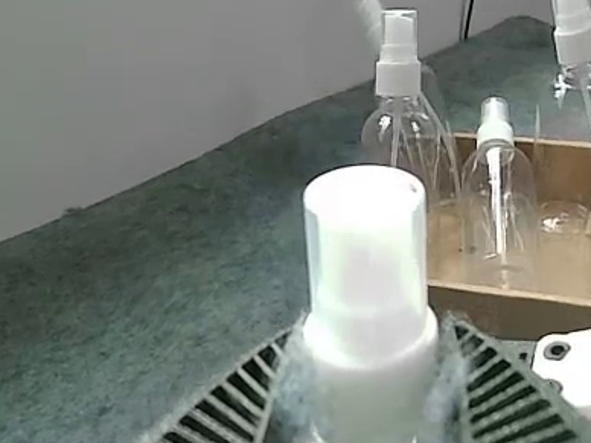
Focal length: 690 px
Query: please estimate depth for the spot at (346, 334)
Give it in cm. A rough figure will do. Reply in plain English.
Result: In this image, the depth of the spot at (346, 334) is roughly 11cm.
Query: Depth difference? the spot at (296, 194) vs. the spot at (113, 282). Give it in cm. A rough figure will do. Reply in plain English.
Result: The spot at (296, 194) is more remote from the camera than the spot at (113, 282) by 7cm.
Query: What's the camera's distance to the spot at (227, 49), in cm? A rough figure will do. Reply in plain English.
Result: Looking through the camera, the spot at (227, 49) is about 53cm away.
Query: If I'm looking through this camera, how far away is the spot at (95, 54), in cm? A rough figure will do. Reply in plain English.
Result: From the viewpoint of this photo, the spot at (95, 54) is 47cm away.
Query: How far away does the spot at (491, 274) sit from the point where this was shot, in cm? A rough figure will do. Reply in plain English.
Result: The camera's distance to the spot at (491, 274) comes out to 39cm.
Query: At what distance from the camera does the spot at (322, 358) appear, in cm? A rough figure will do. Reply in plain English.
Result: The camera depth at the spot at (322, 358) is 11cm.
